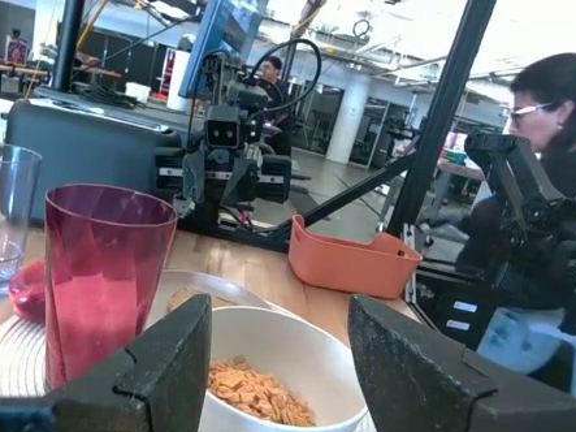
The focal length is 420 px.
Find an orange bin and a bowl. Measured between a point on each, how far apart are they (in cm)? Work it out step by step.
Orange bin: pixel (338, 264), depth ≈ 64.5 cm
Bowl: pixel (289, 350), depth ≈ 37.4 cm
Gap across the image ≈ 12.1 cm
Depth gap = 64.5 − 37.4 = 27.1 cm
Straight-line distance = √(gap across the image² + depth gap²) = √(12.1² + 27.1²) = 29.7 cm
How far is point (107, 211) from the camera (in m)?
0.33
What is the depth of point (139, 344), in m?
0.08
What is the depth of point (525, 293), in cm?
81.2
